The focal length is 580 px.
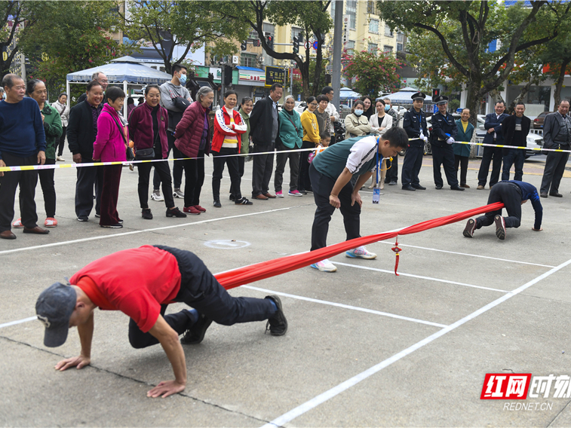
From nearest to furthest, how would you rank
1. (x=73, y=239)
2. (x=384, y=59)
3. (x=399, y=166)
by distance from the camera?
(x=73, y=239), (x=399, y=166), (x=384, y=59)

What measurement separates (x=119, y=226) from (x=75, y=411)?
510 centimetres

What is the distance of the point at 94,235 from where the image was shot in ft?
24.8

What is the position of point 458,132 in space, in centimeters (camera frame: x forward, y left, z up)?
(1344, -401, 190)

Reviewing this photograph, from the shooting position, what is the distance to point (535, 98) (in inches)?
1604

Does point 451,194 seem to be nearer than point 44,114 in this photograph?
No

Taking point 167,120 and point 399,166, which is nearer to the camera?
point 167,120

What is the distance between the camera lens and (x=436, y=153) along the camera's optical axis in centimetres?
1335

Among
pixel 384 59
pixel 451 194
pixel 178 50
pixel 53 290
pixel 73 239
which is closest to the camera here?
pixel 53 290

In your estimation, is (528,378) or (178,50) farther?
(178,50)

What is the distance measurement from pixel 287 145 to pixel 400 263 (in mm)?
5105

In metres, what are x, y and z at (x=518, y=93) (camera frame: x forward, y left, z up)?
(42.55, -17.14, 8.90)

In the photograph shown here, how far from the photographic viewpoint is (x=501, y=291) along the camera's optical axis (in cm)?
574

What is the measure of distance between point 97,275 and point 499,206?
6.56 meters

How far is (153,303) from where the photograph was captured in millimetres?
3140

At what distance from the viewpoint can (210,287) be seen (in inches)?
143

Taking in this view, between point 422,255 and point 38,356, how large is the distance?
4709 millimetres

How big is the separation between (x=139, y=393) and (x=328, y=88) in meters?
10.6

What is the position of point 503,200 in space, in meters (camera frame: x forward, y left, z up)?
(8.43, -3.18, 0.19)

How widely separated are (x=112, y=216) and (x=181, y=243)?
4.48ft

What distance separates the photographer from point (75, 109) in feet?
26.6

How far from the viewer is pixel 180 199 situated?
10.8 meters

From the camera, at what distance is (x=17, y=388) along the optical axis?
346 centimetres
